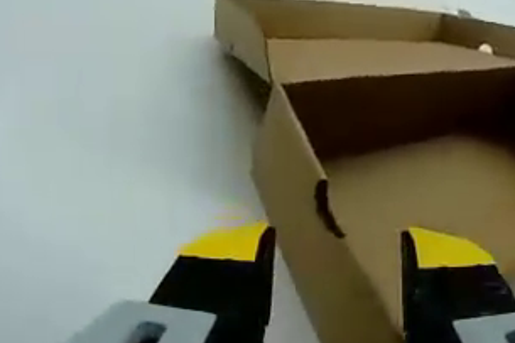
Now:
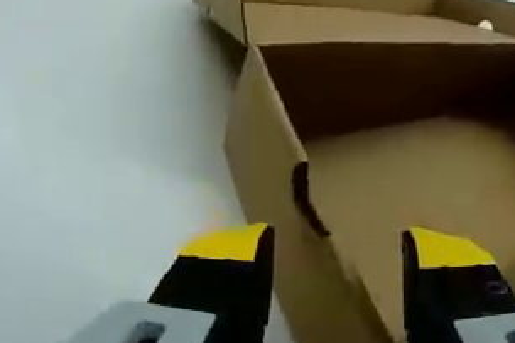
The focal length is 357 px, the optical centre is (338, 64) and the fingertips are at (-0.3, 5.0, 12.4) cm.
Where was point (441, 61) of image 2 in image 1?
[446, 86]
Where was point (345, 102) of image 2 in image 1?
[356, 127]
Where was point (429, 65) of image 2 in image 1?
[435, 90]
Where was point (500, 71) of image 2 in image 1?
[500, 92]
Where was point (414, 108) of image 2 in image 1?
[423, 129]
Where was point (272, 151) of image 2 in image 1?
[296, 175]
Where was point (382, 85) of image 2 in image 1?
[388, 111]
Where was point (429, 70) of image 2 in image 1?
[431, 95]
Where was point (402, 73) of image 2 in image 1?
[406, 99]
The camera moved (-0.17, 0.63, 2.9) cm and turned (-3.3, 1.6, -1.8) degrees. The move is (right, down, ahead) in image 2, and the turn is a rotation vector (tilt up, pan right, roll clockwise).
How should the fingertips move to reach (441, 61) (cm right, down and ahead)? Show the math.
Same point in image 1: (446, 86)
Lens distortion: small
With the camera's turn undone = (446, 86) rotated by (3.3, -1.6, 1.8) degrees = (435, 69)
Parallax in y = 69 − 61 = 8 px, too small to triangulate
Depth by eye ≈ 25.6 cm
Right of the camera ≈ 7.6 cm
Down from the camera ≈ -0.2 cm
From the fingertips = (right, down, depth) − fingertips = (7.6, -0.2, 25.6) − (-0.3, 5.0, 12.4) = (7.9, -5.2, 13.2) cm
Is that point where the fingertips would close? no
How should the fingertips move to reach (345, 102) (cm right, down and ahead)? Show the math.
Same point in image 1: (356, 127)
Lens distortion: small
With the camera's turn undone = (356, 127) rotated by (3.3, -1.6, 1.8) degrees = (344, 106)
Parallax in y = 106 − 102 = 4 px, too small to triangulate
Depth by eye ≈ 23.4 cm
Right of the camera = (x − centre x) × depth / focal length = (345 − 338) × 23.4 / 357 = 0.5 cm
Down from the camera = (y − centre y) × depth / focal length = (102 − 64) × 23.4 / 357 = 2.5 cm
From the fingertips = (right, down, depth) − fingertips = (0.5, 2.5, 23.4) − (-0.3, 5.0, 12.4) = (0.8, -2.5, 11.0) cm
Is that point where the fingertips would close? no
